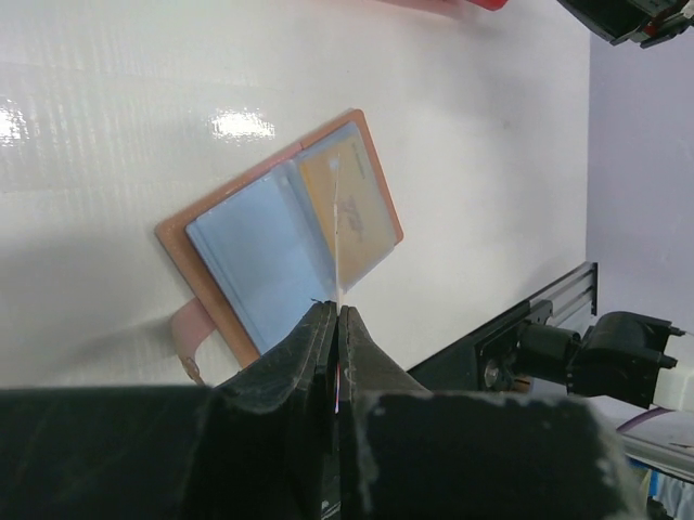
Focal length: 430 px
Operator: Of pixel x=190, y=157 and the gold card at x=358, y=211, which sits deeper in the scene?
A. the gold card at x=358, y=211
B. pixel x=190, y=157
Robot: A
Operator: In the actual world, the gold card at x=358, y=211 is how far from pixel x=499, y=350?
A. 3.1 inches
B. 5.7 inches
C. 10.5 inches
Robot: C
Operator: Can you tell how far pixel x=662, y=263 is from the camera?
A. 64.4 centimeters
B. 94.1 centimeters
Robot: A
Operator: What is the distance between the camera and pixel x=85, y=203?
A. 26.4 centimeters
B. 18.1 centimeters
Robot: B
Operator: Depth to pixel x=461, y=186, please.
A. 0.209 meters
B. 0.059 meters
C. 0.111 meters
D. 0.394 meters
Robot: D
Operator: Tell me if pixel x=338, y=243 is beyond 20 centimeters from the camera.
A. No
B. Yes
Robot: B
